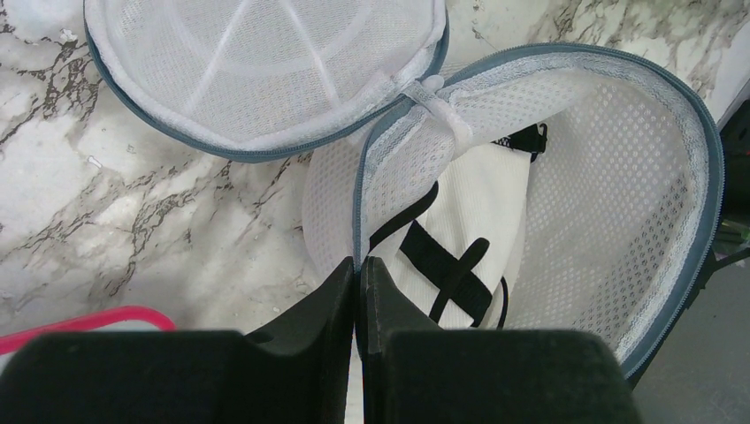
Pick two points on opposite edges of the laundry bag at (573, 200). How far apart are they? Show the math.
True size ≈ 16.0 cm
Endpoints: (344, 139), (712, 237)
Apparent size = √((712 - 344)² + (237 - 139)²) = 381 px
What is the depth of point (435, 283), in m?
0.206
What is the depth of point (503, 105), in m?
0.160
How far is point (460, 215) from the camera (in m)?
0.210
